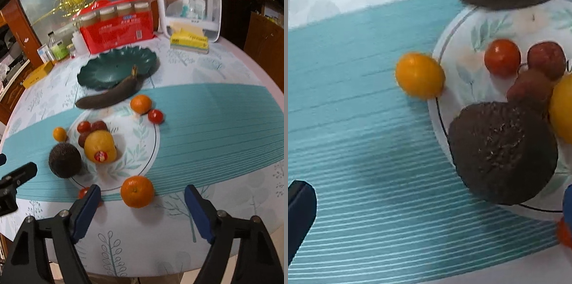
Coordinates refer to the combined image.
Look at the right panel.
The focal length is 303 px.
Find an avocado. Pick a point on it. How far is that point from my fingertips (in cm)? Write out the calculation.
Where the fingertips would meet: pixel (435, 178), depth: about 13.1 cm
Avocado: pixel (502, 153), depth: about 15.1 cm
Forward = object depth - fingertip depth = 15.1 - 13.1 = 2.0 cm
Right of the fingertips: about 3.5 cm
Down from the fingertips: about -0.7 cm
Straight-line distance = sqrt(forward^2 + right^2 + down^2) = sqrt(2.0^2 + 3.5^2 + (-0.7)^2) = 4.1 cm
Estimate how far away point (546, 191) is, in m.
0.195
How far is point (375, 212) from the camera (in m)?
0.195
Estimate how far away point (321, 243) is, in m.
0.186
